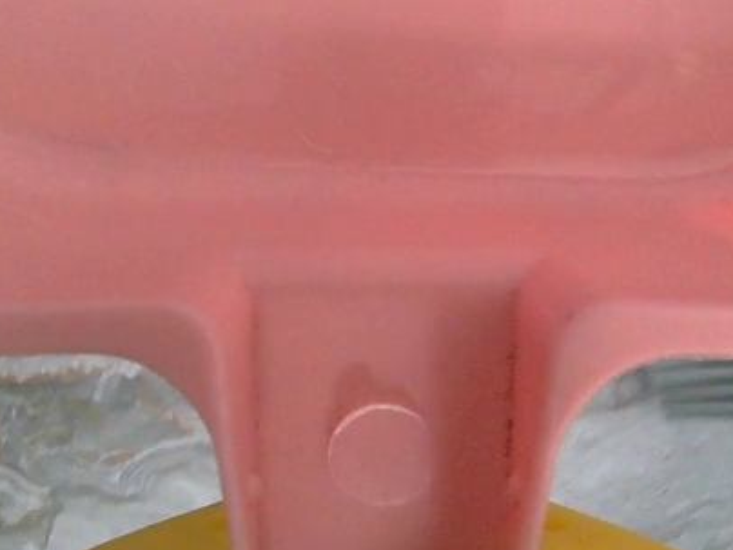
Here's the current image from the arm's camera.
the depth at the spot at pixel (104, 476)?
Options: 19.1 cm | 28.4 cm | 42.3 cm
28.4 cm
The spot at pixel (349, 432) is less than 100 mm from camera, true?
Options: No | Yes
Yes
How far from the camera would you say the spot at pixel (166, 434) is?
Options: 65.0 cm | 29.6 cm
29.6 cm
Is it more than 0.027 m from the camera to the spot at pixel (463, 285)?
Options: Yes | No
Yes
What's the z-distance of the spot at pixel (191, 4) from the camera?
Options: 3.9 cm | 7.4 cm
7.4 cm
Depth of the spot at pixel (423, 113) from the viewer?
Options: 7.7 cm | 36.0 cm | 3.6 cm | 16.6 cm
7.7 cm
